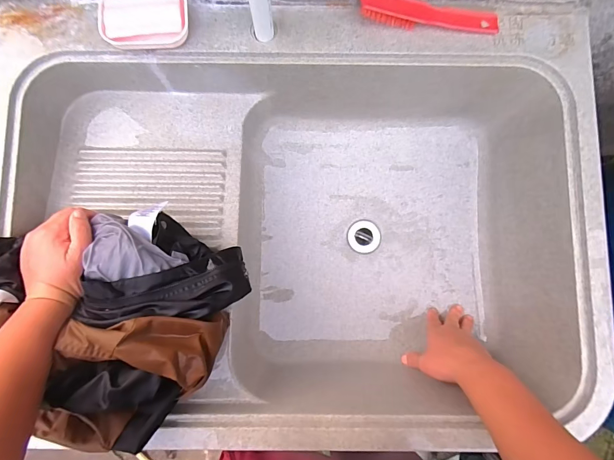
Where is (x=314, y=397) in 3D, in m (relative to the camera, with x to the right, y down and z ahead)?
(0.009, 0.222, 0.456)

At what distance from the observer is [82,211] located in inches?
15.49

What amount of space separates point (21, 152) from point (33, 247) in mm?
149

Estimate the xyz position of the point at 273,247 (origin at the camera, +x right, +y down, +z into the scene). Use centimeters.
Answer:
(-6.4, 3.2, 61.7)

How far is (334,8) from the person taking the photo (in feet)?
1.458

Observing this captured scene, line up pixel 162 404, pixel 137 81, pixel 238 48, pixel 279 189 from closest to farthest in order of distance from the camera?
pixel 162 404
pixel 238 48
pixel 137 81
pixel 279 189

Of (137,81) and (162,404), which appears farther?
(137,81)

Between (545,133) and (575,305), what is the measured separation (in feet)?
0.769

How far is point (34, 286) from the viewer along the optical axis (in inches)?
14.47

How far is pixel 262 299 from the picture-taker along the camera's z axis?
59.2 centimetres

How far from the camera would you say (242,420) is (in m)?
0.410

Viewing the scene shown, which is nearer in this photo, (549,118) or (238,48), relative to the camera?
(238,48)

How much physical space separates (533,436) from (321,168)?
468 mm

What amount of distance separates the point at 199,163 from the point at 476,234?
491 millimetres

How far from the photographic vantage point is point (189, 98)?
50.8 centimetres

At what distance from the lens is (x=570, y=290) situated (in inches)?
18.13

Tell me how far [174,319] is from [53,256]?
0.506 feet

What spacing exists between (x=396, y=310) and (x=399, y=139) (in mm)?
315

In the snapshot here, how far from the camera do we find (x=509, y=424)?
0.373 metres

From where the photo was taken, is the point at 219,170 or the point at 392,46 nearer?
the point at 392,46

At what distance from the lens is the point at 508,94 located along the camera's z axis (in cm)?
51.7

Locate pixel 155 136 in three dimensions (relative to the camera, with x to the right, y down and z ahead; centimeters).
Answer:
(-23.6, -14.5, 50.1)

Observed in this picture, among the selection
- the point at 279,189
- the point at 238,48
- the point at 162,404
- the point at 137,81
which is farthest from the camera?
the point at 279,189
